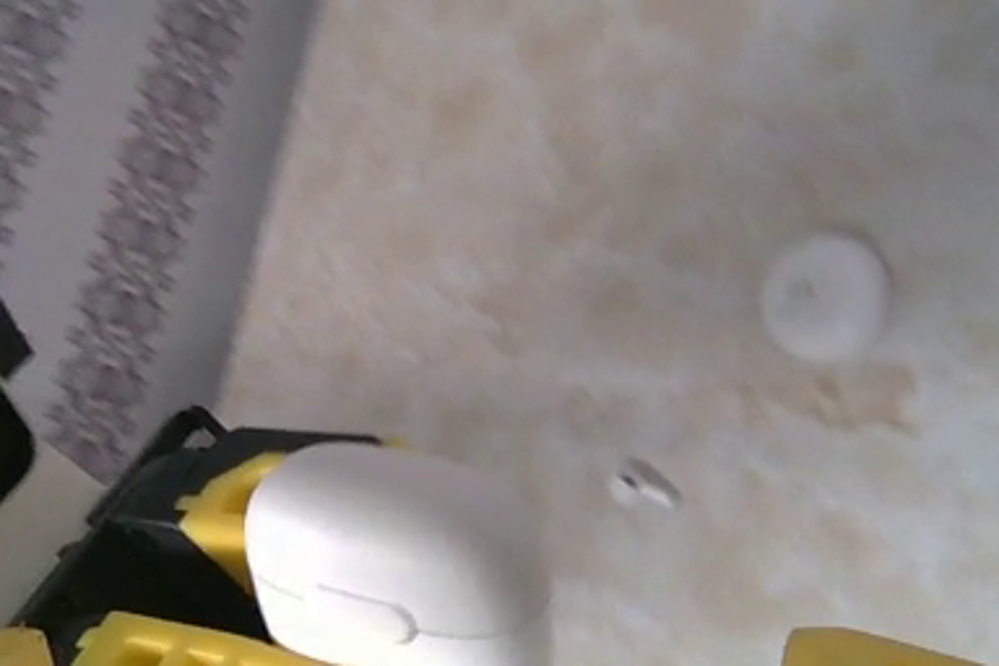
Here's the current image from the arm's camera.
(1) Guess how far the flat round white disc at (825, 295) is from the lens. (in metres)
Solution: 0.394 m.
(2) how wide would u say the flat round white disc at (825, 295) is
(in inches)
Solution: 1.9 in.
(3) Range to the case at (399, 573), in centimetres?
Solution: 13.5 cm.
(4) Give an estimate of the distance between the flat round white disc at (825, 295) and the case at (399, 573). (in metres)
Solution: 0.307 m.
